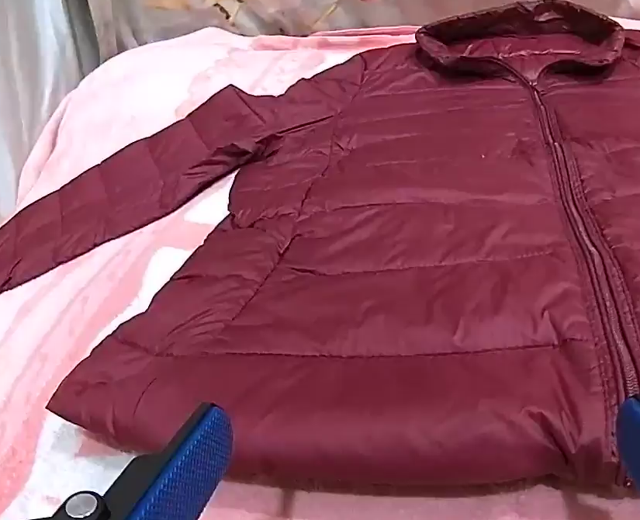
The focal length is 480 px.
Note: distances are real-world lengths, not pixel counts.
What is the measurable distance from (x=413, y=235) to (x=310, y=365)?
4.00 inches

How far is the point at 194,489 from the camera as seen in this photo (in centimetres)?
9.7

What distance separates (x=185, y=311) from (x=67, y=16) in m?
0.627

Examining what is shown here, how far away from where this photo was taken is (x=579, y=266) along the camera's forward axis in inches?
7.43

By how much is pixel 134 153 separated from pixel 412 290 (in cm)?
41.6

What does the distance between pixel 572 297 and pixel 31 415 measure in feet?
1.007

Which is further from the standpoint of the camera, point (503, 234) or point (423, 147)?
point (423, 147)

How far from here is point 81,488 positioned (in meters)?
0.198

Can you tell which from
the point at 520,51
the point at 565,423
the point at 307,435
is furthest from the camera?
the point at 520,51

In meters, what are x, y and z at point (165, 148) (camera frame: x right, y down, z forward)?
(-0.174, -0.120, 0.500)

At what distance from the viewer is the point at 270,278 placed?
0.874 feet

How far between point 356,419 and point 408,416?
1.8 cm

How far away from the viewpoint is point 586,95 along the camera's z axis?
0.375 metres

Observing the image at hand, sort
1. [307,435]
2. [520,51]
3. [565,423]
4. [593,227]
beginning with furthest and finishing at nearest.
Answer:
[520,51]
[593,227]
[307,435]
[565,423]

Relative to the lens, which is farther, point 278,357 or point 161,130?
point 161,130

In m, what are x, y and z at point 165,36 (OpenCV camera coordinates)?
(-0.275, -0.366, 0.714)

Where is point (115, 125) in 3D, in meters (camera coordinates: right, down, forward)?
(-0.266, -0.166, 0.551)

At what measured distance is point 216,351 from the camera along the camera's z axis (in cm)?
21.5

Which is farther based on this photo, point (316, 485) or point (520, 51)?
point (520, 51)

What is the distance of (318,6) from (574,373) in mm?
663

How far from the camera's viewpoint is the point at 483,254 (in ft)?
0.731

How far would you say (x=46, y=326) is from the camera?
326 mm

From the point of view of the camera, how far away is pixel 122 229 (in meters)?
0.415
